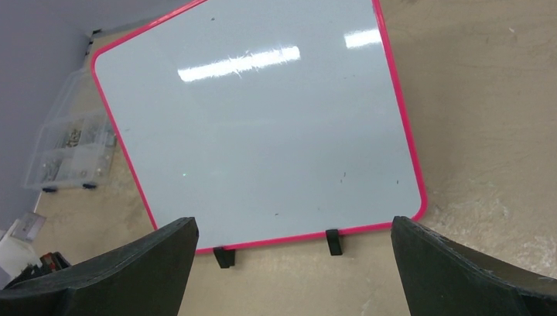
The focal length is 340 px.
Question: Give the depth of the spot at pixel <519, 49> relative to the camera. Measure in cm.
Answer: 36.2

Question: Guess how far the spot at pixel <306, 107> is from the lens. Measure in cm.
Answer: 33.8

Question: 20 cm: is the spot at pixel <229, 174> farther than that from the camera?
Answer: Yes

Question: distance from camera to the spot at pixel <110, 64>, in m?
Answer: 0.415

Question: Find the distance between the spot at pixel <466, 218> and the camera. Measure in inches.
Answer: 13.1

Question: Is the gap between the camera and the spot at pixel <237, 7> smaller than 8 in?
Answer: No

